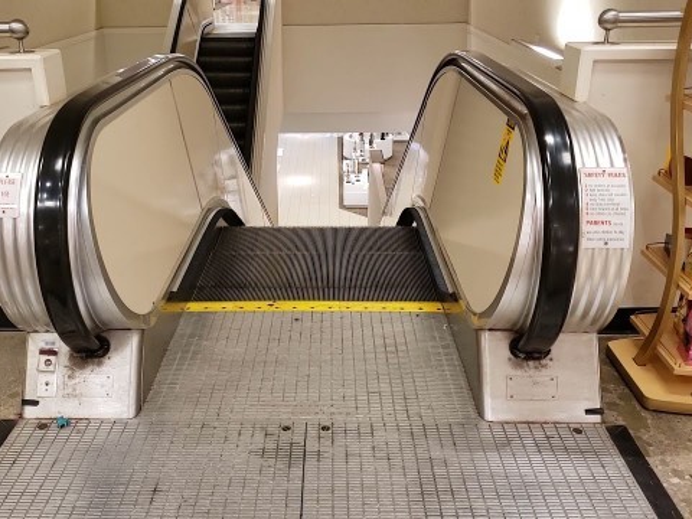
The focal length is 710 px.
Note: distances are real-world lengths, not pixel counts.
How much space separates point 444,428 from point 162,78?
1.90m

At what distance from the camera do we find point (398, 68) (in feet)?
29.2

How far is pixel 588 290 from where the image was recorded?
2.30 metres

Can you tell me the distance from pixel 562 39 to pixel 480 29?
2.61 m

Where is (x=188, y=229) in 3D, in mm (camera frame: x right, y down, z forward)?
(-753, -141, 3368)

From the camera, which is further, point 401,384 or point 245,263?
point 245,263

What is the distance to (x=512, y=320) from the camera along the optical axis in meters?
2.42

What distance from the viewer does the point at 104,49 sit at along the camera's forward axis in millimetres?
8454

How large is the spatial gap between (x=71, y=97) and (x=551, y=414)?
2.01 meters

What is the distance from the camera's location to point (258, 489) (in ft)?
7.02

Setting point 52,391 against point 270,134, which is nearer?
point 52,391

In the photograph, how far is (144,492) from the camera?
6.99ft

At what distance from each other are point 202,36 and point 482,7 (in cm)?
307

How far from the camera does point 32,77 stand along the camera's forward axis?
10.5ft

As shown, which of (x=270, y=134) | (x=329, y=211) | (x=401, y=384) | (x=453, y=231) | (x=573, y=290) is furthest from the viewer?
(x=329, y=211)

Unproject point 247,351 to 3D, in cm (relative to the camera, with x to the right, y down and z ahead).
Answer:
(-40, 37, 288)

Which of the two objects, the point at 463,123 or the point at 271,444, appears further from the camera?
the point at 463,123

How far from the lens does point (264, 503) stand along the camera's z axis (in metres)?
2.08

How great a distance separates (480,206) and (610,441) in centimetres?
96

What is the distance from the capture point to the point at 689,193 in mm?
2814

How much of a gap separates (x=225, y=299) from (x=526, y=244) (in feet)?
5.28

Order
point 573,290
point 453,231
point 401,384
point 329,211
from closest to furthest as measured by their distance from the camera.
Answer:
point 573,290, point 401,384, point 453,231, point 329,211

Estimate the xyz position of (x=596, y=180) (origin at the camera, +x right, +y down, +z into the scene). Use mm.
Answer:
(778, -245, 2261)
